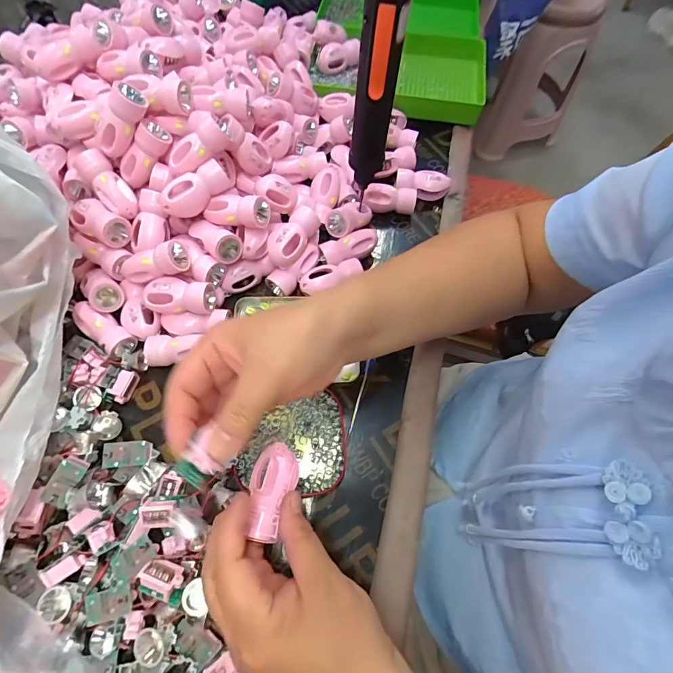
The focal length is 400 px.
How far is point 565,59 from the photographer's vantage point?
1.479 meters

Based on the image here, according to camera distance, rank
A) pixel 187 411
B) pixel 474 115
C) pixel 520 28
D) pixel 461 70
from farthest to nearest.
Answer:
pixel 520 28
pixel 461 70
pixel 474 115
pixel 187 411

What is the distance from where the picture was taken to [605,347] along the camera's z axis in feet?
0.775

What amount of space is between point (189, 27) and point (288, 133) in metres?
0.212

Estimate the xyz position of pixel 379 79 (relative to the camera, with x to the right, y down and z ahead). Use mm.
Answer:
(33, -195, 302)

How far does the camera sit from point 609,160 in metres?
1.844

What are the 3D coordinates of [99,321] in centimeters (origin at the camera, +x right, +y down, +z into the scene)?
(-22.5, -1.4, 37.9)

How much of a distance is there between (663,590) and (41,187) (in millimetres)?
459

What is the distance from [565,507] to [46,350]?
40.2 cm

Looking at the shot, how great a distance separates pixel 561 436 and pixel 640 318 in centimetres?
8.0

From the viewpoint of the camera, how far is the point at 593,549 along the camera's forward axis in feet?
0.680

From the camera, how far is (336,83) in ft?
1.856

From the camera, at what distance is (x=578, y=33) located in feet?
4.310

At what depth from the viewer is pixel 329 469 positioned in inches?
14.16

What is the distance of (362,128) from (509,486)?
307mm

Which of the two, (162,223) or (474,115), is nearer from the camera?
(162,223)

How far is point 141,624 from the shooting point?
287 millimetres

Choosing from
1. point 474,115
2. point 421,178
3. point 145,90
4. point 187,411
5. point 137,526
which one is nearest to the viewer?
point 187,411

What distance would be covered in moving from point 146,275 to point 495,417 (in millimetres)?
365

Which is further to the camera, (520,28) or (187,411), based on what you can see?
(520,28)

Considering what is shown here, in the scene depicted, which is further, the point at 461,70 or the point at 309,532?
the point at 461,70

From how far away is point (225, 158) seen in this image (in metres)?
0.414

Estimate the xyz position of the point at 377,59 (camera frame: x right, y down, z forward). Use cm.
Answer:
(3.0, -20.3, 29.1)
